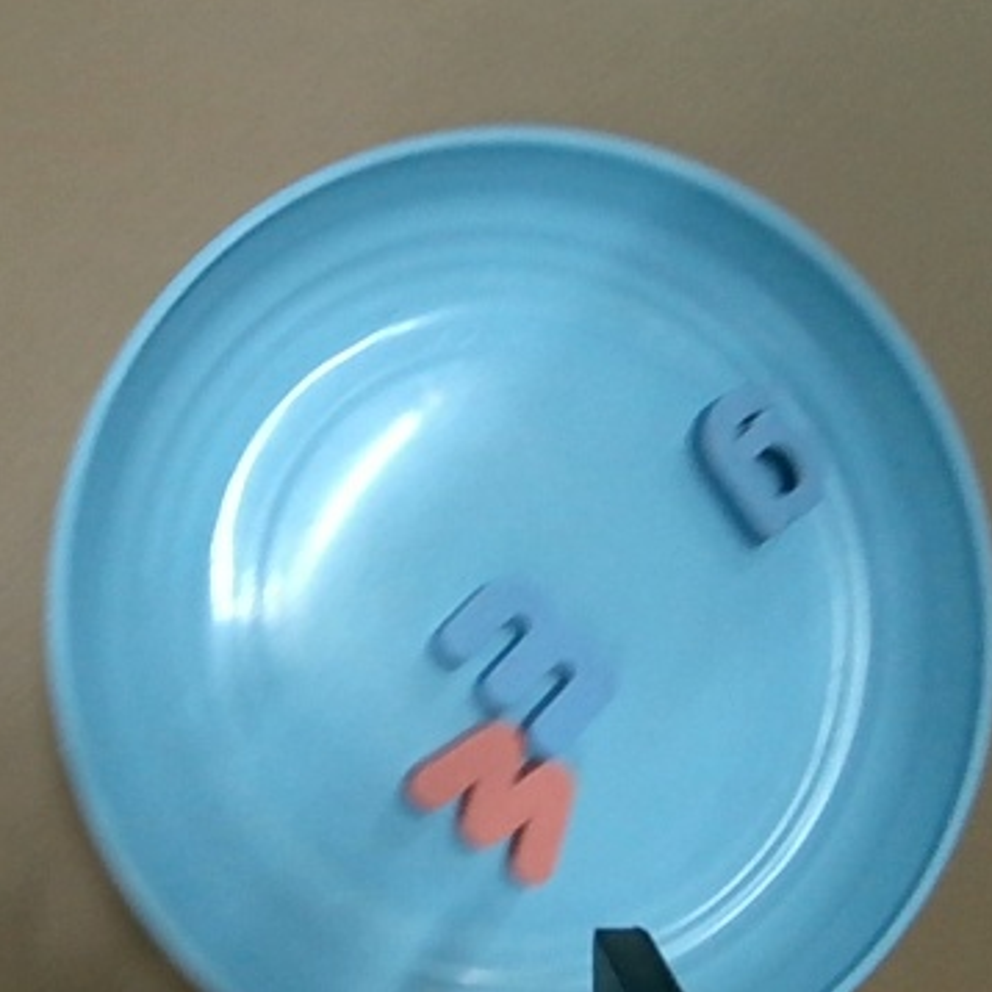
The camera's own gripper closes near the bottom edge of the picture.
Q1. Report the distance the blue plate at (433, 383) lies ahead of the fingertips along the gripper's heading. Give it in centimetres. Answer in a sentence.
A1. The forward offset of the blue plate at (433, 383) from the gripper's fingertips along the gripper's axis is 8.5 cm.

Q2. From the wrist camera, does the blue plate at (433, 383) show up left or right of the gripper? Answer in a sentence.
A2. To line up with the blue plate at (433, 383), the gripper must shift right.

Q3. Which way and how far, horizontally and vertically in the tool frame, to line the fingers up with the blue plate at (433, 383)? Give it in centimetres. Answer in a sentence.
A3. To line the gripper up with the blue plate at (433, 383) in its own frame, it should move 3.0 cm right and 8.9 cm up.

